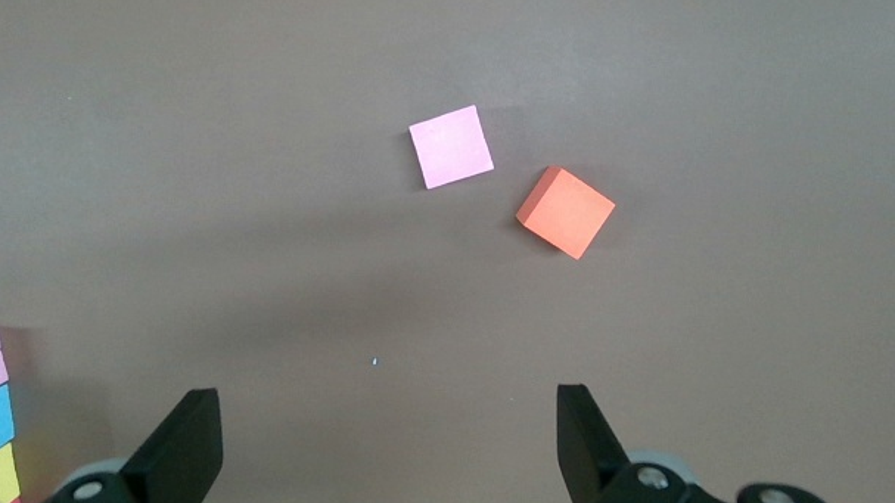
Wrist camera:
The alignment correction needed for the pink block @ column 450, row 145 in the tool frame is 3.6 cm right and 5.7 cm up.
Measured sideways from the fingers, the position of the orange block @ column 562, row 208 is 13.6 cm right.
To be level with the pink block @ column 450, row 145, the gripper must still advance 36.0 cm.
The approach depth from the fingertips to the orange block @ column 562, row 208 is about 35.2 cm.
